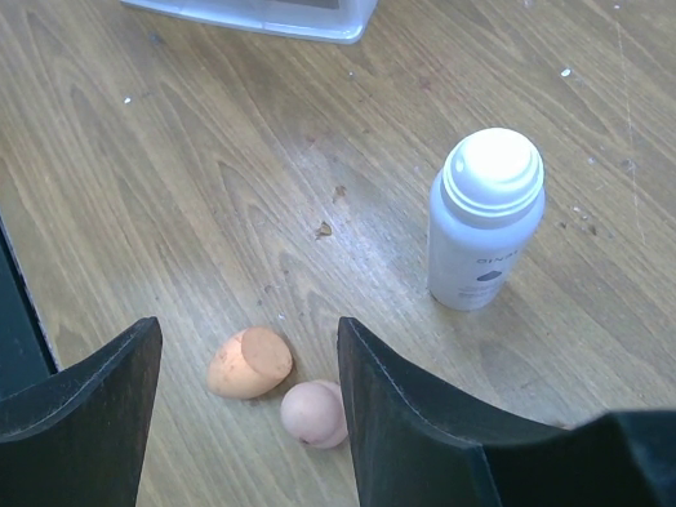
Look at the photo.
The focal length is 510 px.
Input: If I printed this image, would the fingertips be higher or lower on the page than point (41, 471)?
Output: The fingertips are higher in the image.
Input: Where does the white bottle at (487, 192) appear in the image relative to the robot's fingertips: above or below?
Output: The white bottle at (487, 192) appears above the robot's fingertips in the image.
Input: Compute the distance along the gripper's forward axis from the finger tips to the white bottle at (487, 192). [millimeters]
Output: Still 47 mm.
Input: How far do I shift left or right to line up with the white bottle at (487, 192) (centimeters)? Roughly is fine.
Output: It comes to 8 cm right.
